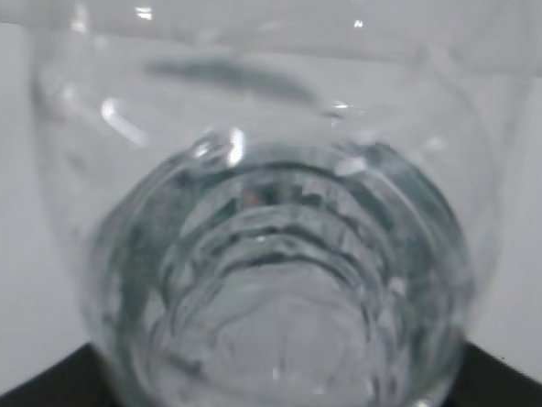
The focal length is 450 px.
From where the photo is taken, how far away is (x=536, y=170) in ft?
0.966

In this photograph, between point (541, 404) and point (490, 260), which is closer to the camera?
point (541, 404)

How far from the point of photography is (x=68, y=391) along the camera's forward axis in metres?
0.068

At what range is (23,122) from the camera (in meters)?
0.346

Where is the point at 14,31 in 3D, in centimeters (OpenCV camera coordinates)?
(-27.1, -18.1, 47.3)

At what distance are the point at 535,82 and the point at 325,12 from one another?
0.191 m

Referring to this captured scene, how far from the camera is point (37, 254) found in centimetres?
24.6

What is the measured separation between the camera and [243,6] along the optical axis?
0.398m

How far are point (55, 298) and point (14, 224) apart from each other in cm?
6.7

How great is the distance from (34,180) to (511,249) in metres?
0.290

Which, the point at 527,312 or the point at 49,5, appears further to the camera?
the point at 49,5

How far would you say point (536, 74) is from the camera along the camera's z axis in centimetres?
39.5

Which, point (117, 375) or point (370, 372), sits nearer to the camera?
point (117, 375)

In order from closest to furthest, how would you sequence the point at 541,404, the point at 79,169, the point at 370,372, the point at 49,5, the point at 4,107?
1. the point at 541,404
2. the point at 370,372
3. the point at 79,169
4. the point at 4,107
5. the point at 49,5

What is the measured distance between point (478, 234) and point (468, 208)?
0.84 inches

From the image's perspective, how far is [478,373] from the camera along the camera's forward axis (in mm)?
71

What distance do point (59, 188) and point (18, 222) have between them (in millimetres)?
32

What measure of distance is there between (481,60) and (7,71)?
1.372 ft

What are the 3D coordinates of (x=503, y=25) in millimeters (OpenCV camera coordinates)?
(193, -148, 370)

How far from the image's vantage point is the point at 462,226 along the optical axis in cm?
25.9

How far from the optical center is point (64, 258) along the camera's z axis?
243 mm

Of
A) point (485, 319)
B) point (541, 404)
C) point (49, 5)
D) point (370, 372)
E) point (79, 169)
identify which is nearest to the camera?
point (541, 404)

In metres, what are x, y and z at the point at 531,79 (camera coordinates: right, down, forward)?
(0.223, -0.106, 0.382)
